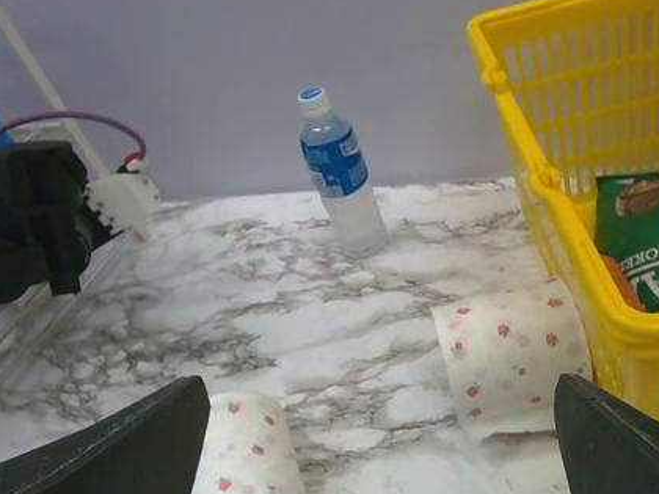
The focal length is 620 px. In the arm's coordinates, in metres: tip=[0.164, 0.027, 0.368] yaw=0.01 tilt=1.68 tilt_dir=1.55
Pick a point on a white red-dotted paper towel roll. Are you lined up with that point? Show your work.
White red-dotted paper towel roll: pixel (510, 342)
Going straight down, the gripper lands: below the picture
Offset right in the picture ≈ 0.039 m
Offset up in the picture ≈ 0.246 m
Picture right, in the arm's axes = (cos(yaw), sin(yaw)) = (cos(0.01), sin(0.01)) = (1.000, 0.010)
Picture up, in the arm's axes = (-sin(yaw), cos(yaw)) = (-0.010, 1.000)
Move = offset right × picture right + offset up × picture up = 0.039 × (1.000, 0.010) + 0.246 × (-0.010, 1.000) = (0.037, 0.246) m
Target = tip + move = (0.164, 0.027) + (0.037, 0.246) = (0.201, 0.273) m
Length of the move = √(0.037² + 0.246²) = 0.249 m
Lined up (within 0.02 m)? 0.249 ≥ 0.02, so no
